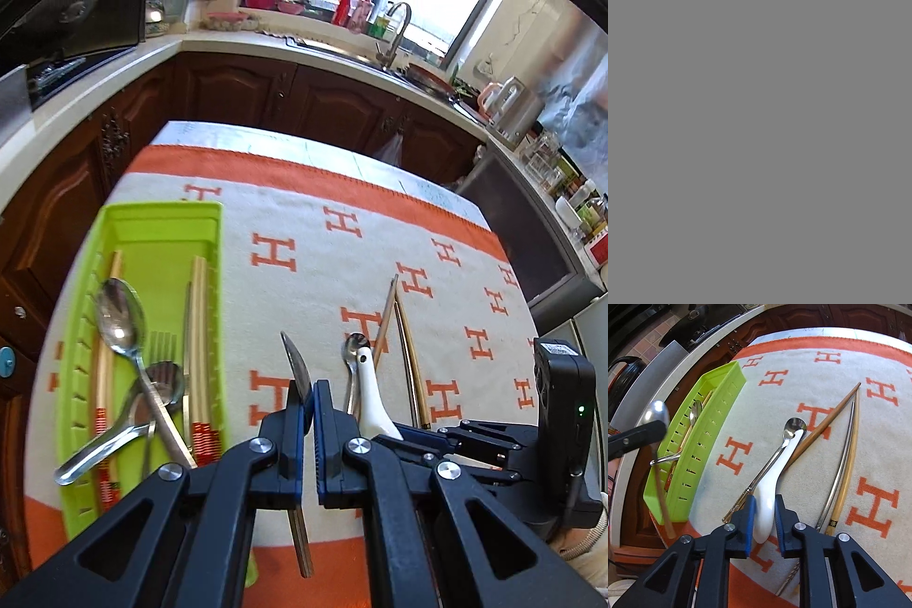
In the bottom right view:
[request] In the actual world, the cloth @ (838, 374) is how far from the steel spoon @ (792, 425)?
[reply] 117 millimeters
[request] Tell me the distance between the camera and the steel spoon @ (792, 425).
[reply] 153 millimeters
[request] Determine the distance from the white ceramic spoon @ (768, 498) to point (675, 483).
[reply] 131 millimeters
